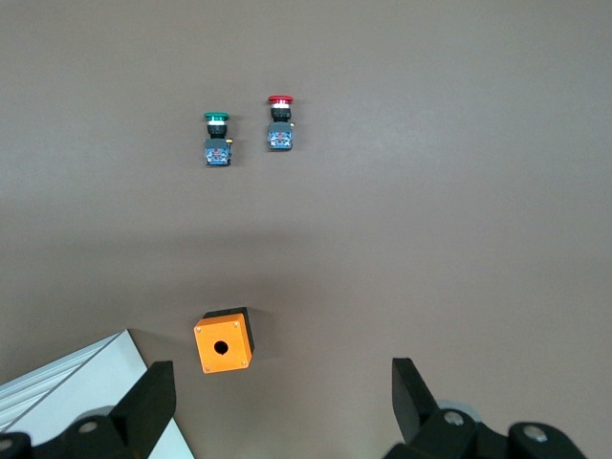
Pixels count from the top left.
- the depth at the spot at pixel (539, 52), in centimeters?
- 55.7 cm.
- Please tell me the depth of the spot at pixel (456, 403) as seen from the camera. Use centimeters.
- 64.7 cm.
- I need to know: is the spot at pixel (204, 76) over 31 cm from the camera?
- Yes.
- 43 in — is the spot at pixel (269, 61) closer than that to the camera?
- Yes.
